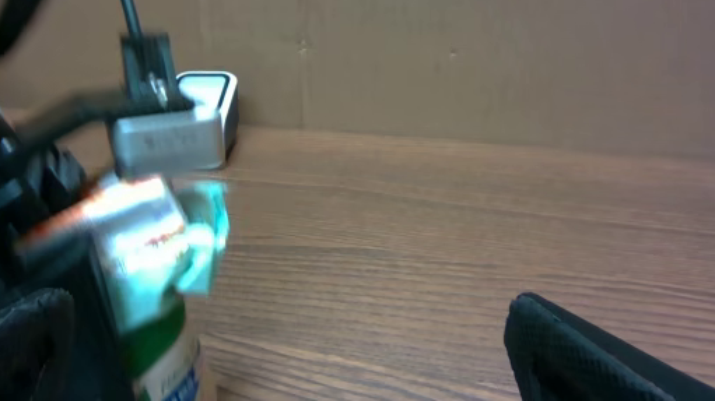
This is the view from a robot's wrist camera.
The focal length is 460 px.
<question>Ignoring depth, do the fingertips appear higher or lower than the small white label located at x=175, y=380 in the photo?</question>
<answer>higher</answer>
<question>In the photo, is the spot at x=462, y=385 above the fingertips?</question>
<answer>no</answer>
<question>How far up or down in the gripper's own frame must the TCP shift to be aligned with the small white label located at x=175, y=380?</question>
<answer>down by 107 millimeters</answer>
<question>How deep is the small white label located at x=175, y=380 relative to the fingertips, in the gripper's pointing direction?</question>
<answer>about 67 millimeters</answer>
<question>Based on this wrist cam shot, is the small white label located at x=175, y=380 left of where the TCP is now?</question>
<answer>yes</answer>
